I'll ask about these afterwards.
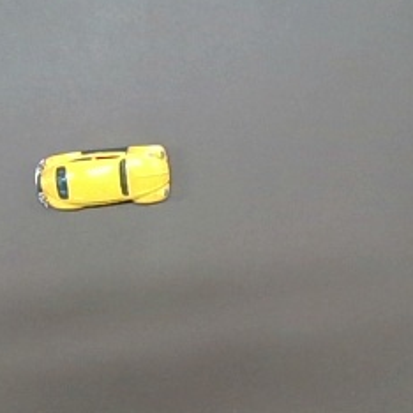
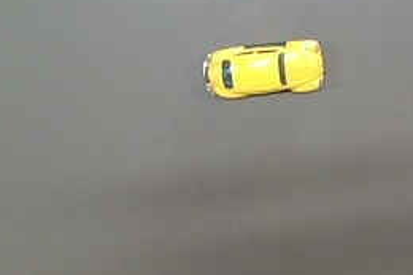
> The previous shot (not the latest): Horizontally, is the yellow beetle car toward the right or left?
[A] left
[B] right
[A]
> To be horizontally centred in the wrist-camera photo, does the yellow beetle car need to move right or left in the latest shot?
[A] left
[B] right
[A]
